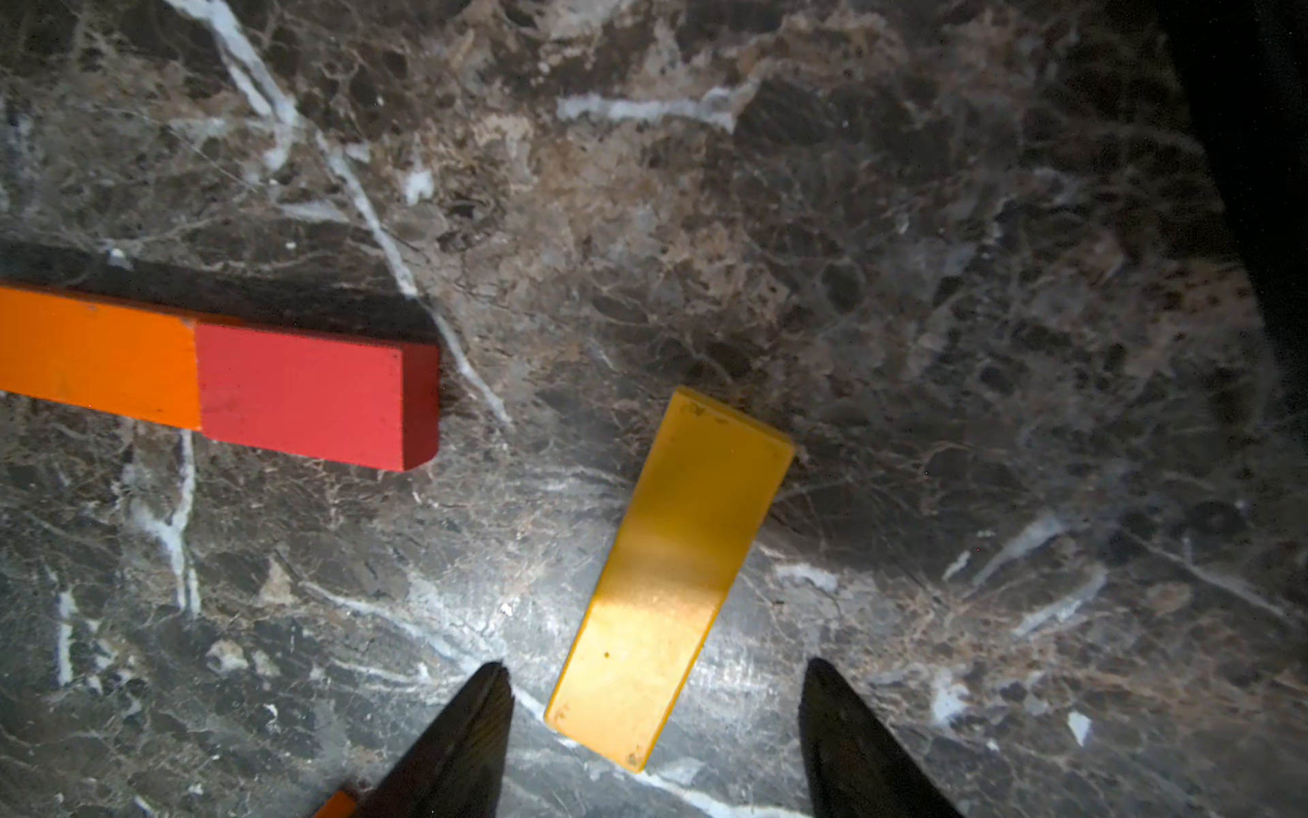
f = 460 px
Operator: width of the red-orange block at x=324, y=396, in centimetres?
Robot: 3.0
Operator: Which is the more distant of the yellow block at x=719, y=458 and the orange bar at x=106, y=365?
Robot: orange bar
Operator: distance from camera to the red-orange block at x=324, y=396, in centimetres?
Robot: 11.6
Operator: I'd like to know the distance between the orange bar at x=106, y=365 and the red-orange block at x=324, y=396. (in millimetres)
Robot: 68
